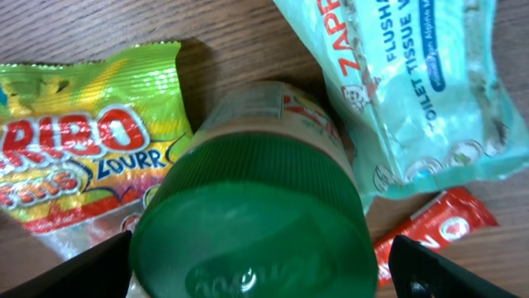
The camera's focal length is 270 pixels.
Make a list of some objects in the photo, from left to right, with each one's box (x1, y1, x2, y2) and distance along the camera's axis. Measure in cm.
1. turquoise toilet wipes pack: [274, 0, 529, 207]; 9.2 cm
2. red candy wrapper: [374, 187, 498, 286]; 15.0 cm

